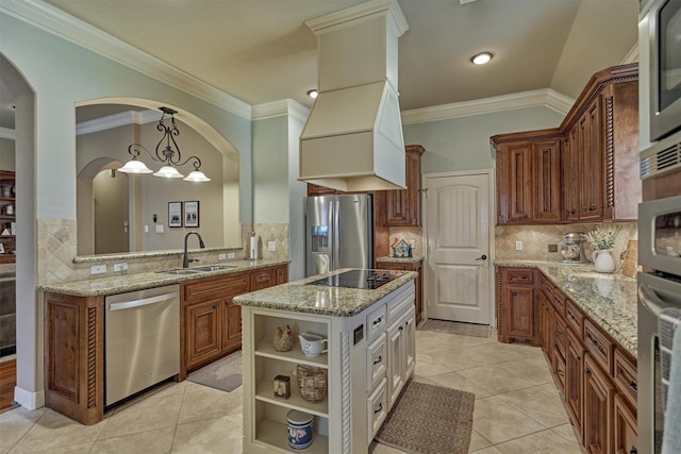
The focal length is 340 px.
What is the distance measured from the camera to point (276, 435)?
6.40 ft

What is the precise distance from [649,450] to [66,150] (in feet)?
12.0

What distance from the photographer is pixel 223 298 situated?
11.2ft

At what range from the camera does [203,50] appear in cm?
316

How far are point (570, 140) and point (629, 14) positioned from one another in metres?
1.33

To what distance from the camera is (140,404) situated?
2.59 metres

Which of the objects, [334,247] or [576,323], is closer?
[576,323]

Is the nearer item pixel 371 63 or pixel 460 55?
pixel 371 63

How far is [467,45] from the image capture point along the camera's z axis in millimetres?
3055

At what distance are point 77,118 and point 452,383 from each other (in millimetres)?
6230

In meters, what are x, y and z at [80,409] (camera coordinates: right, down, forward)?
(-1.81, 1.27, 2.34)

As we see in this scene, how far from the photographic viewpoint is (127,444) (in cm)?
211

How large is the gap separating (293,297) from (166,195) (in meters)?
4.29

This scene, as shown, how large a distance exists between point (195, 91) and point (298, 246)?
226 cm

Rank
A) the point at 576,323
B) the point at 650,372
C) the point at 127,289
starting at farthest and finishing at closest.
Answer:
the point at 127,289 > the point at 576,323 > the point at 650,372

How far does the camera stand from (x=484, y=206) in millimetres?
4516

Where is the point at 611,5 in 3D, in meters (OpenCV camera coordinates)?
(1.90, -1.55, 2.36)

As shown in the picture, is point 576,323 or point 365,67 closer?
point 576,323

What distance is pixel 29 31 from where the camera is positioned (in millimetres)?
2475

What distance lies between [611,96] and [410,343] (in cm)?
240

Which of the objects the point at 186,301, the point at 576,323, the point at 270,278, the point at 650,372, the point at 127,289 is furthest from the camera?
the point at 270,278

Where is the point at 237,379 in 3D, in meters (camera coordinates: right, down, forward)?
(-0.92, 1.37, 3.02)

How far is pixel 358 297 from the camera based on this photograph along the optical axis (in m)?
2.01
